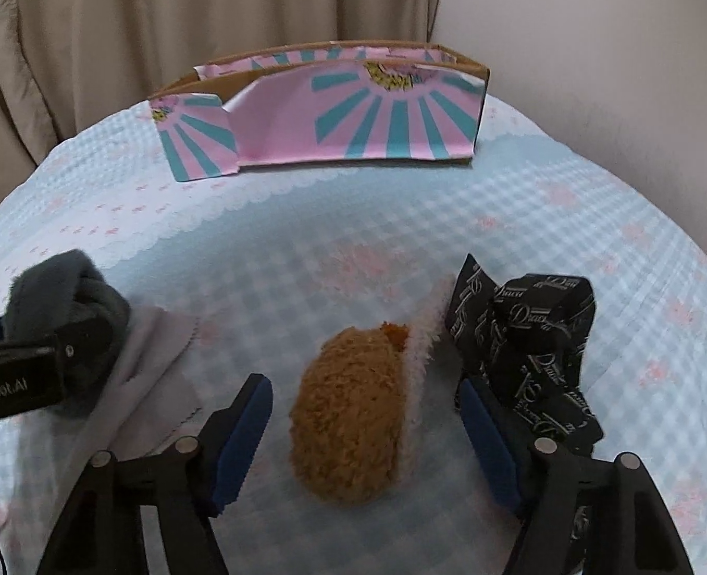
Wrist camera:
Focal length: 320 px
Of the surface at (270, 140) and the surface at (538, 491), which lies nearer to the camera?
surface at (538, 491)

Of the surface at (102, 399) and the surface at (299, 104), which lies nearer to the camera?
surface at (102, 399)

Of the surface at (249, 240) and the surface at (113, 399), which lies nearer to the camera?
surface at (113, 399)

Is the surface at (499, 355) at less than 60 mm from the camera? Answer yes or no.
no

